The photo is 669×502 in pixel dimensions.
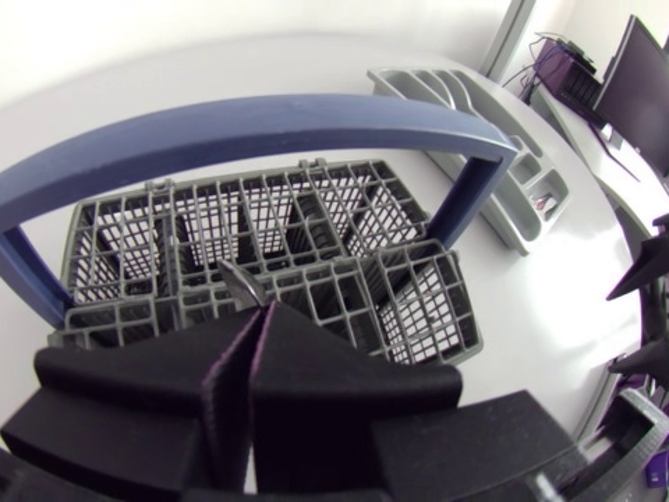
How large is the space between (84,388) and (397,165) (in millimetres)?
422

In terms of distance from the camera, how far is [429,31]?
2.670 ft

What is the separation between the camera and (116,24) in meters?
0.354

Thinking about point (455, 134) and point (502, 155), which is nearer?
point (455, 134)

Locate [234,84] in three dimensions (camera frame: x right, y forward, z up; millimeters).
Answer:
(-152, 434, 265)

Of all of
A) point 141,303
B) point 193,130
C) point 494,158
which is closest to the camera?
point 193,130

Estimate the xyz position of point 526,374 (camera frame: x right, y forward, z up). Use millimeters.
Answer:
(226, 297, -143)

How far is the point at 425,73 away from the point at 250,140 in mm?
562

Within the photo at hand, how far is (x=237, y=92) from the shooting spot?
0.422 metres

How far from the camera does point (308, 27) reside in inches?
24.02

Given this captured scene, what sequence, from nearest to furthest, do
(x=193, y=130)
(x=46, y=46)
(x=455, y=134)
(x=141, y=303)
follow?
1. (x=193, y=130)
2. (x=455, y=134)
3. (x=141, y=303)
4. (x=46, y=46)

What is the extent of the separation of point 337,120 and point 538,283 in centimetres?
42.0

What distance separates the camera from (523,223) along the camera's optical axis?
411mm

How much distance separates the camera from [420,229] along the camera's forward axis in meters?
0.198

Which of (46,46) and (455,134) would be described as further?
(46,46)

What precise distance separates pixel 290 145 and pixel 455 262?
0.485 ft

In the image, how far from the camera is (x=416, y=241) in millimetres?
196

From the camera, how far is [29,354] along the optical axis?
0.568ft

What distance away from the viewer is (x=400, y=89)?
19.33 inches

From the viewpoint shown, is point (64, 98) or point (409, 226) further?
point (64, 98)

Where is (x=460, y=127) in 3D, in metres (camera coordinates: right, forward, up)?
(0.044, 0.096, 0.040)

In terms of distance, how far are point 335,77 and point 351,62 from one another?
0.325 feet

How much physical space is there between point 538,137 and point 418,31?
49.4cm
